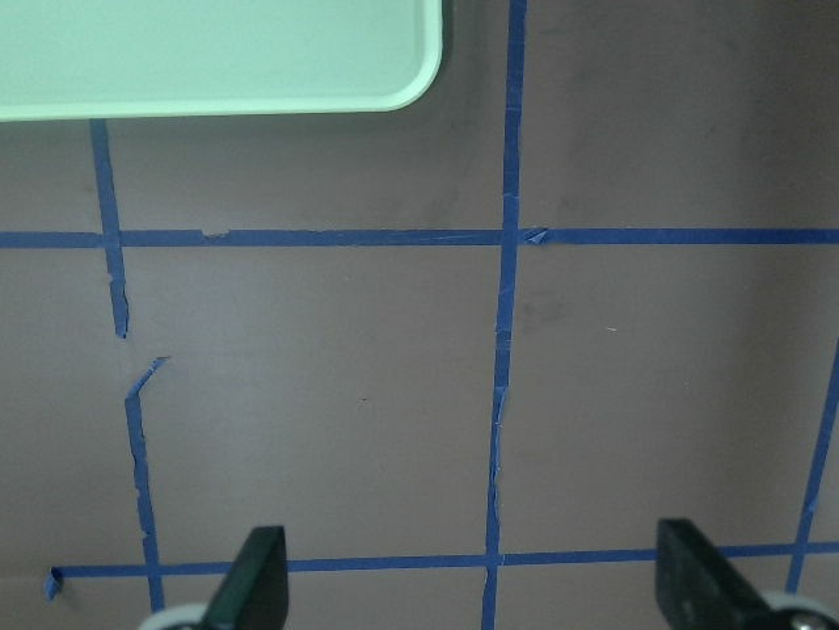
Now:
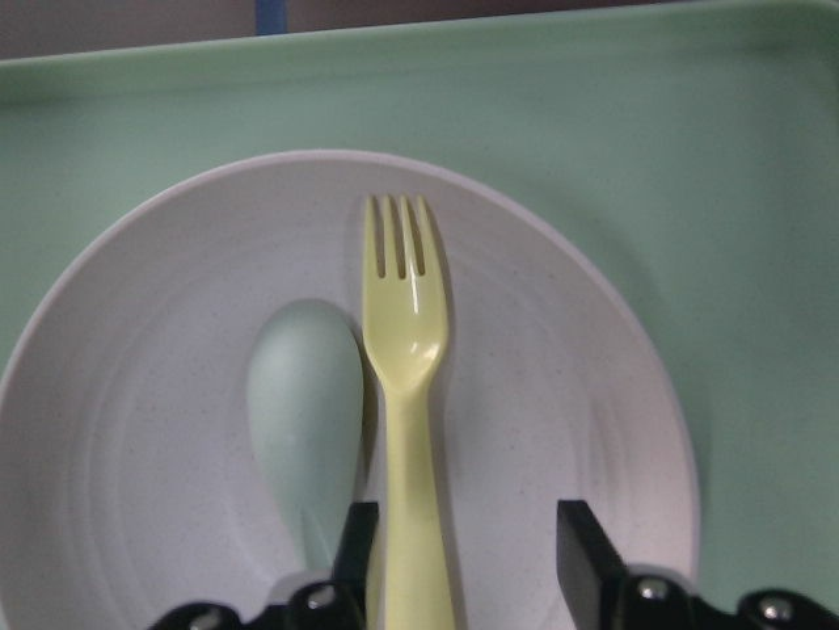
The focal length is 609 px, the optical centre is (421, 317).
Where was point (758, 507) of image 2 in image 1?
out of view
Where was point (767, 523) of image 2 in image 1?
out of view
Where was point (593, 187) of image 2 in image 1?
out of view
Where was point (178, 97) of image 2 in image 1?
out of view
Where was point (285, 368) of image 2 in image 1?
out of view
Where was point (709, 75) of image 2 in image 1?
out of view
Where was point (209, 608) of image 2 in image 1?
on the gripper
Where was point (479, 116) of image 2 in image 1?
out of view
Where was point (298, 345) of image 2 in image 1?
out of view
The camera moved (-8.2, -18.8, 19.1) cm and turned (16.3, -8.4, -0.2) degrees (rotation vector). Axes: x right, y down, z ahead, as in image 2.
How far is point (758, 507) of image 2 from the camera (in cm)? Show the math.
Match in image 1: out of view, so can't triangulate
Estimated depth ≈ 18.4 cm
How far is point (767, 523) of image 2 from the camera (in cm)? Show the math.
Match in image 1: out of view, so can't triangulate
Estimated depth ≈ 18.4 cm
